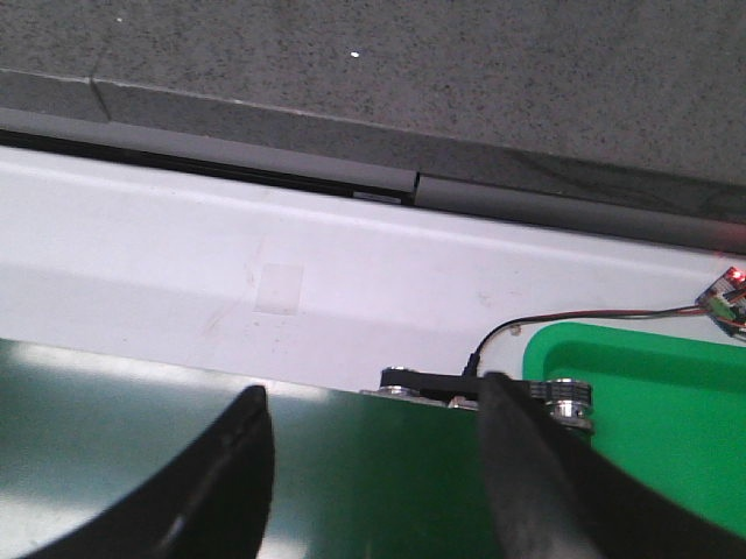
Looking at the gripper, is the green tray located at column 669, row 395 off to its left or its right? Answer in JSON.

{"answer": "right"}

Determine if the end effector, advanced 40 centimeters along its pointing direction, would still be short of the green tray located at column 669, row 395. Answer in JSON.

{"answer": false}

